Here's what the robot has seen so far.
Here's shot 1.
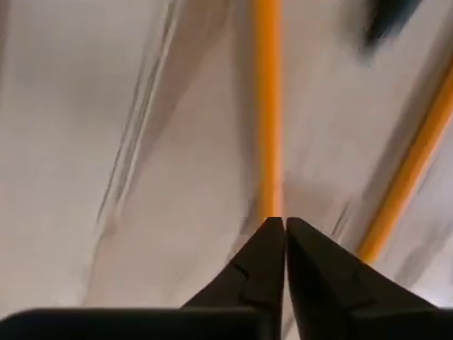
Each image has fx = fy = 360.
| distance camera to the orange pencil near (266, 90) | 11.1 cm. |
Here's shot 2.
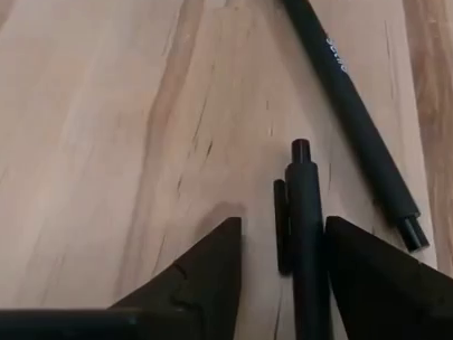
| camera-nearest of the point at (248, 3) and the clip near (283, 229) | The clip near (283, 229). |
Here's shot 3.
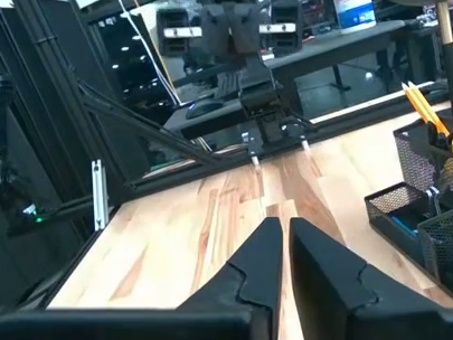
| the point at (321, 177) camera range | 57.7 cm. |
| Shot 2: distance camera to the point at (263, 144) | 11.0 cm. |
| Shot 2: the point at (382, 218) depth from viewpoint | 9.7 cm. |
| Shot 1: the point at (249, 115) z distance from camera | 11.6 cm. |
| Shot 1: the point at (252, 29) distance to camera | 10.4 cm. |
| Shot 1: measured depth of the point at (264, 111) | 11.4 cm. |
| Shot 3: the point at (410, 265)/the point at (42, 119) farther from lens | The point at (42, 119). |
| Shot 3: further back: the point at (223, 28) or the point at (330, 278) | The point at (223, 28). |
